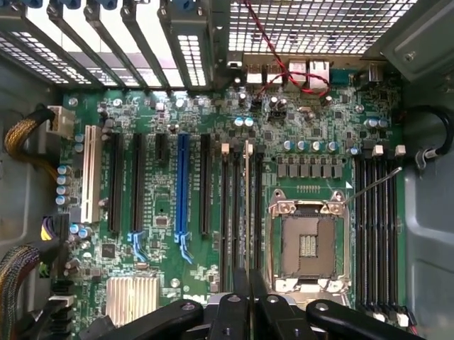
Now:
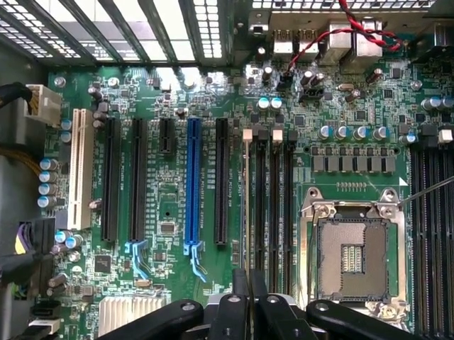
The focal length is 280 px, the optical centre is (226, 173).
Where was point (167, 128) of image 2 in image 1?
[161, 141]
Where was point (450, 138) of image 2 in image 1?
[382, 152]
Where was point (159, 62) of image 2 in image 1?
[155, 87]
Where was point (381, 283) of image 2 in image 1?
[330, 265]
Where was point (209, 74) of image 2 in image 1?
[196, 97]
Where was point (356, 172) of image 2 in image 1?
[312, 177]
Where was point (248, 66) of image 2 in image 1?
[227, 91]
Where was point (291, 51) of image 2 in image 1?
[260, 81]
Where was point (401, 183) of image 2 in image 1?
[347, 186]
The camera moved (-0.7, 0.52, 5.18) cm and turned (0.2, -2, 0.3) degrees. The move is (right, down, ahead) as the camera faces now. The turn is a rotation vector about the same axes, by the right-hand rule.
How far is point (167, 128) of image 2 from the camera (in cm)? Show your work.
Same point in image 1: (161, 141)
Lens distortion: small
Corrected for the turn = (161, 141) rotated by (-0.2, 2, -0.3) degrees = (171, 143)
Shift in y = 143 - 128 = 15 px
Pixels from centre = 143 - 173 = -30 px
Depth = (focal length * move down - pixels from centre * move ahead) / shift = (280 * 0.52 - (-30) * 5.18) / 15 = (145.6 - (-155.4)) / 15 = 301 / 15 = 20.1 cm
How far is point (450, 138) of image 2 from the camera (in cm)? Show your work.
Same point in image 1: (382, 152)
Lens distortion: small
Corrected for the turn = (382, 152) rotated by (-0.2, 2, -0.3) degrees = (395, 152)
Shift in x = 395 - 450 = -55 px
Pixels from centre = 395 - 226 = 169 px
Depth = (focal length * move right - pixels from centre * move ahead) / shift = (280 * (-0.7) - 169 * 5.18) / (-55) = (-196 - 875.42) / (-55) = -1071.42 / (-55) = 19.5 cm
